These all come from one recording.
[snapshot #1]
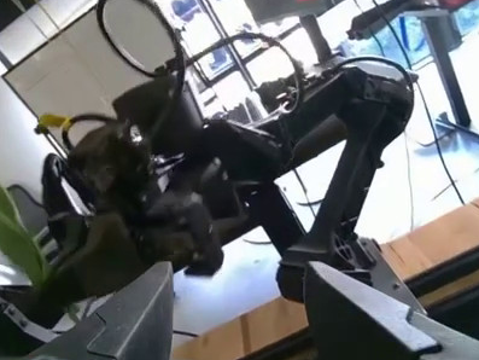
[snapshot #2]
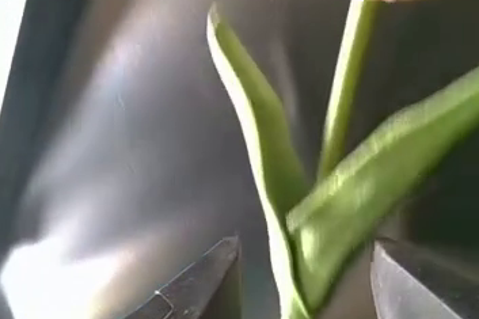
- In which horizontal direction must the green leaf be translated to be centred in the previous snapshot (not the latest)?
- Right.
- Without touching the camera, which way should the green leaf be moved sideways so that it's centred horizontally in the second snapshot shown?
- Left.
